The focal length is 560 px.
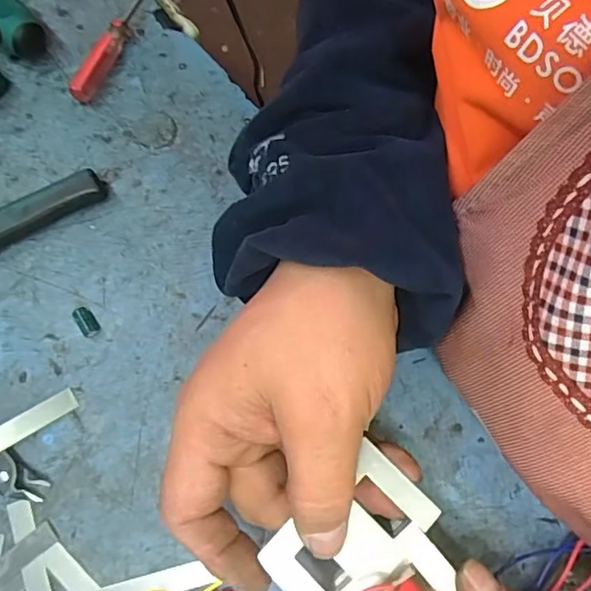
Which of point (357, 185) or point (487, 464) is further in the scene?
point (487, 464)

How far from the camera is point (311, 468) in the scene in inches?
8.18

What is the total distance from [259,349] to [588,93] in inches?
5.41

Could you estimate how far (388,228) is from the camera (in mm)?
206

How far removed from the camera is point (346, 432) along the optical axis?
20.5cm

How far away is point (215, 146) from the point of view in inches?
13.19

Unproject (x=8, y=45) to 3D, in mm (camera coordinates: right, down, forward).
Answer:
(-168, -147, 329)

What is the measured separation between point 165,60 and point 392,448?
0.882ft

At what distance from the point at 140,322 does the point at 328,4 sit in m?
0.196

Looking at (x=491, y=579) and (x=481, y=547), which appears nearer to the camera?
(x=491, y=579)

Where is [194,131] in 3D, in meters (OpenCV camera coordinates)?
(-0.061, -0.100, 0.338)

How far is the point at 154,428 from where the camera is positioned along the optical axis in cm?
29.7

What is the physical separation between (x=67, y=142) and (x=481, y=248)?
0.831ft

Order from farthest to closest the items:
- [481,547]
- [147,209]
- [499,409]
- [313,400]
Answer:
[147,209], [481,547], [499,409], [313,400]

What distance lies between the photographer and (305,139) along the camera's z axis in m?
0.236

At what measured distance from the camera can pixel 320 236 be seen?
0.212 meters

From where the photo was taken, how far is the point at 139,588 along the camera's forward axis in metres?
0.278

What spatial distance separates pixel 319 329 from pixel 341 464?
1.96 inches

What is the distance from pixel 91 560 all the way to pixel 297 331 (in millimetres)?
168

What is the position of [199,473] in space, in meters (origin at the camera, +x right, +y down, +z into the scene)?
(-0.036, 0.067, 0.217)

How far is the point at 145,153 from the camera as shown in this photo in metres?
0.334

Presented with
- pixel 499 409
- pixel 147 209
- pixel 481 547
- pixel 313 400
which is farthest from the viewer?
pixel 147 209

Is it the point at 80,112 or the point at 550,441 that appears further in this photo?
the point at 80,112
